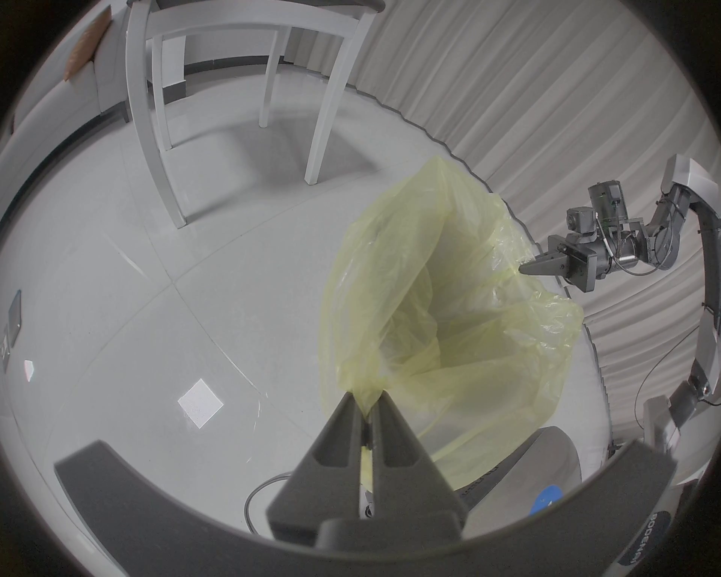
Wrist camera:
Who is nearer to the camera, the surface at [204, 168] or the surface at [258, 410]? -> The surface at [258, 410].
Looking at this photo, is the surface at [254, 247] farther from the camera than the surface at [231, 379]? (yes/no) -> Yes.
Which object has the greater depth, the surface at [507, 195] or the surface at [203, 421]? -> The surface at [507, 195].
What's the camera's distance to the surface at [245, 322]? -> 29.6 cm.
